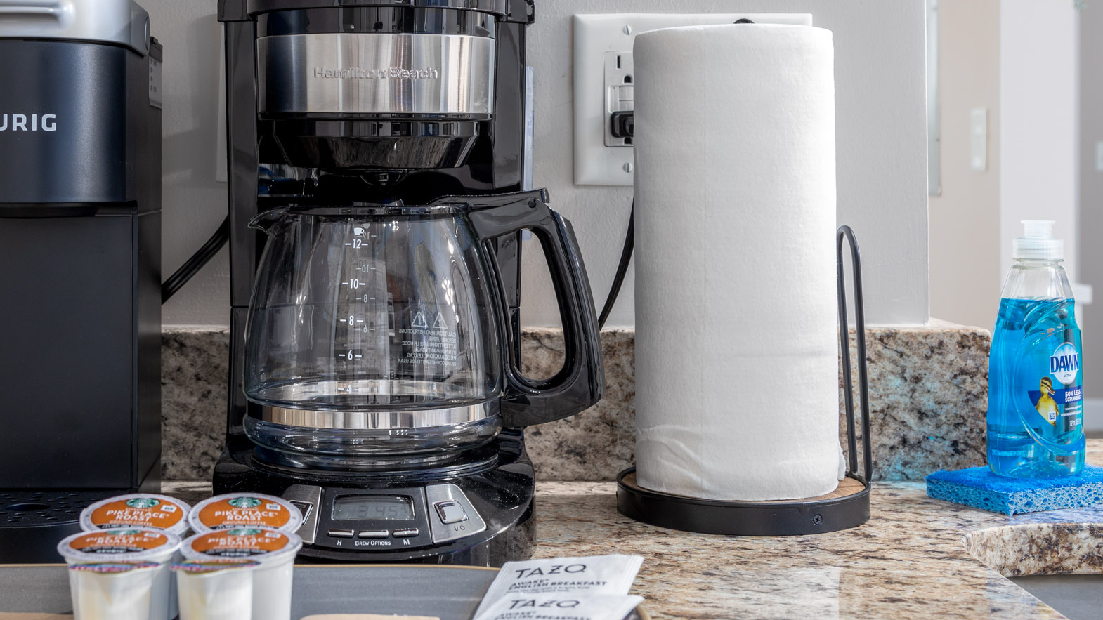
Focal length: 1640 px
width of the glass carafe near x=402, y=331?
Approx. 203 millimeters
Need to know how long the paper towel roll near x=735, y=261 is before moving on.
Approx. 277 millimeters
Looking at the dawn dish soap bottle near x=1035, y=367, how wide is it?
Approx. 58 millimeters
how wide would u say the paper towel roll near x=735, y=261 is
Approx. 116 millimeters
More than 110 millimeters wide: is that true of the paper towel holder near x=782, y=511? (yes/no)
Yes
Range to the paper towel roll near x=735, y=261?
Approx. 967 millimeters
